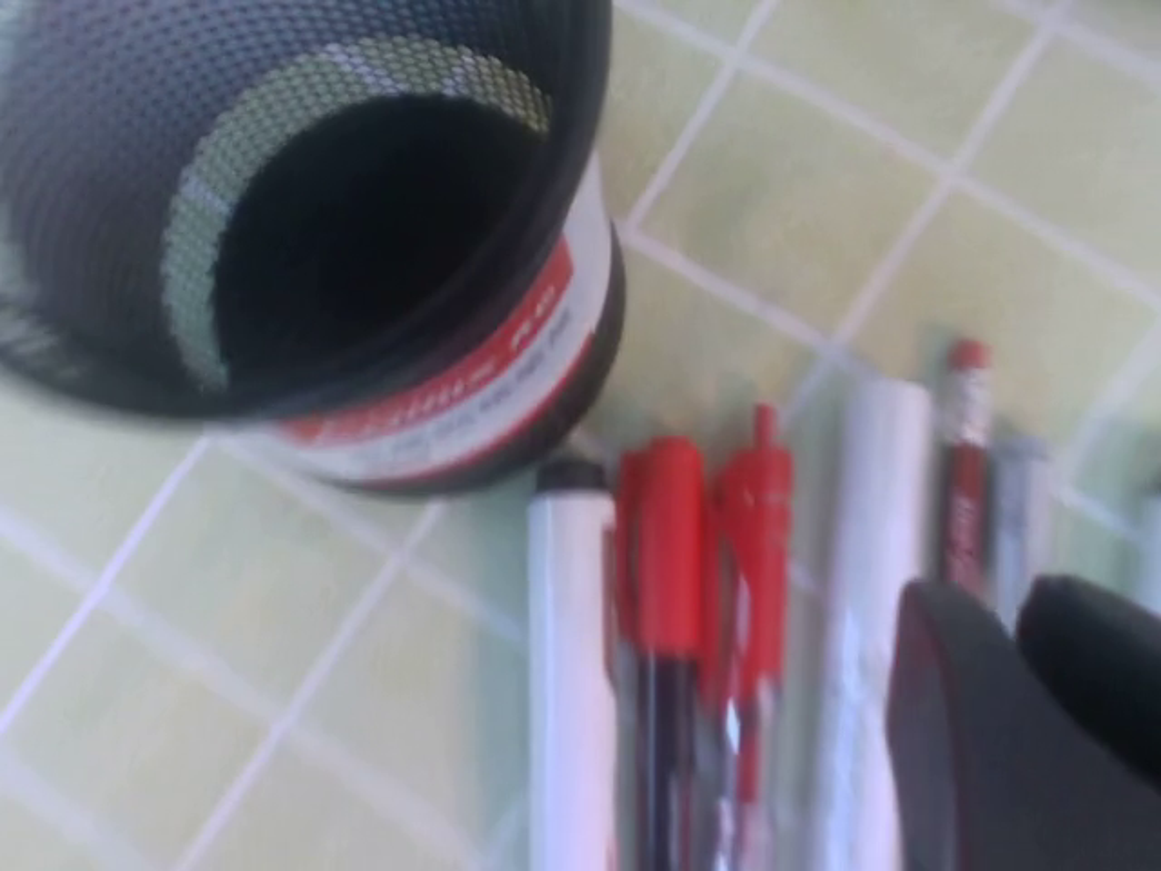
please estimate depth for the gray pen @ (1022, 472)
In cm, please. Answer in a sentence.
The estimated depth of the gray pen @ (1022, 472) from the camera is 20.7 cm.

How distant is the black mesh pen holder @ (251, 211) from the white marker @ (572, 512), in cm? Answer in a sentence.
Taking depth into account, the white marker @ (572, 512) and the black mesh pen holder @ (251, 211) are 8.6 cm apart.

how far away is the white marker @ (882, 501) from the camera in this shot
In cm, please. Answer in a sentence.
Relative to the camera, the white marker @ (882, 501) sits at a depth of 20.2 cm.

